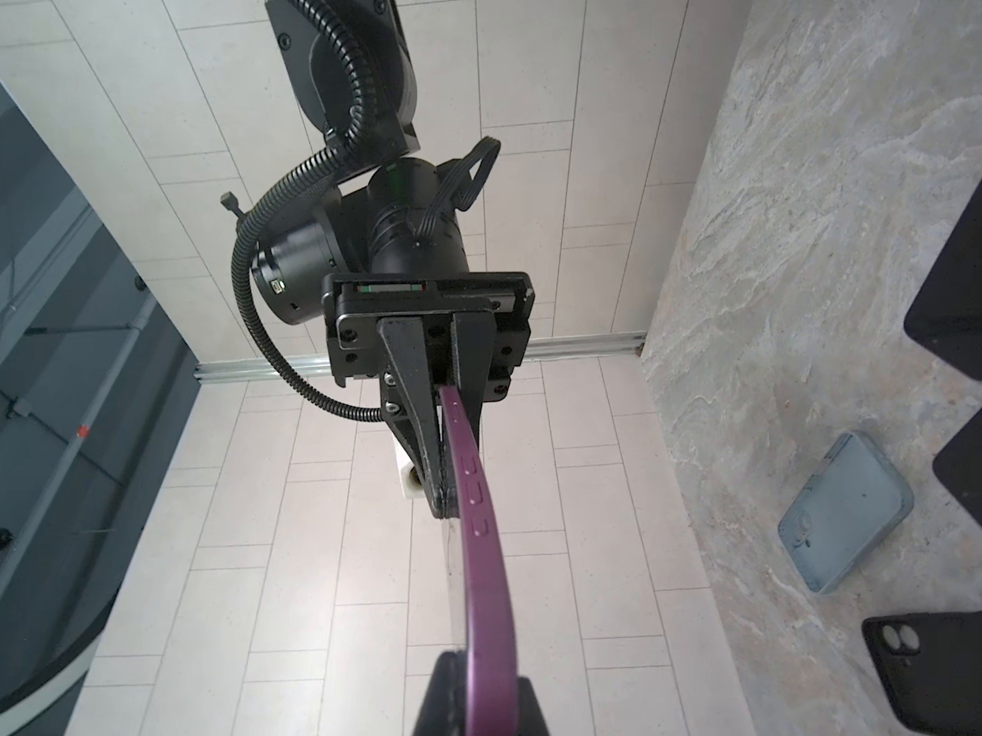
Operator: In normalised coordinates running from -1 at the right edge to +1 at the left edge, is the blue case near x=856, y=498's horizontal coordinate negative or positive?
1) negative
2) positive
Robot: 1
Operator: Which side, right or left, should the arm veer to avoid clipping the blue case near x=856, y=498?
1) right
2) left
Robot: 2
